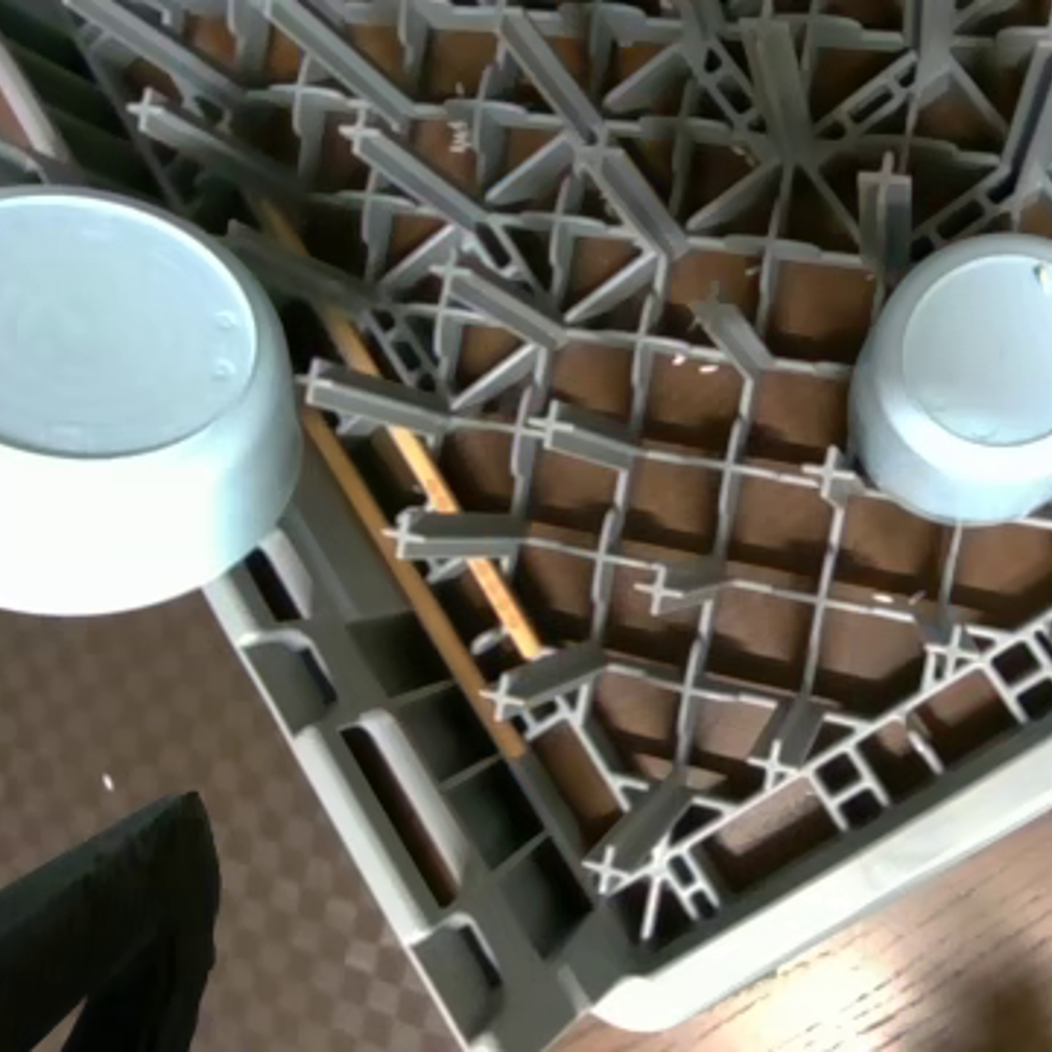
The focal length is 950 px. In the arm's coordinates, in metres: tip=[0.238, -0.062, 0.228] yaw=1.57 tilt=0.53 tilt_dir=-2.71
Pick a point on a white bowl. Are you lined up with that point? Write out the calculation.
White bowl: at (59, 436)
Where the gripper would land: (828, 657)
Error right in the image ~ -0.169 m
Error up in the image ~ 0.059 m
Image right, in the arm's axes = (cos(yaw), sin(yaw)) = (cos(1.57), sin(1.57)) = (0.001, 1.000)
Image up, in the arm's axes = (-sin(yaw), cos(yaw)) = (-1.000, 0.001)
Move = error right * image right + error up * image up = -0.169 * (0.001, 1.000) + 0.059 * (-1.000, 0.001) = (-0.059, -0.169) m
Target = tip + move = (0.238, -0.062) + (-0.059, -0.169) = (0.179, -0.231) m
Distance to move = sqrt((-0.059)**2 + (-0.169)**2) = 0.179 m
Lined up (within 0.02 m)? 0.179 >= 0.02, so no
